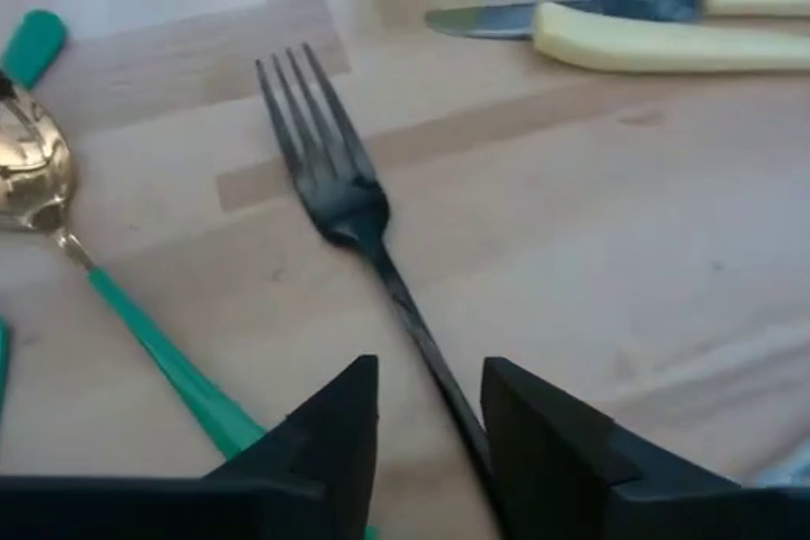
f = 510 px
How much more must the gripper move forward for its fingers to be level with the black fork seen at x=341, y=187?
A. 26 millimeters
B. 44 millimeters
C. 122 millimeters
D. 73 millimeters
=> D
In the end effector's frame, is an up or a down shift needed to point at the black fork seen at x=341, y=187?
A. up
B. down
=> A
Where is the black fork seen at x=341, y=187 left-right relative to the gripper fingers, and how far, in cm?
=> Left 2.0 centimeters.
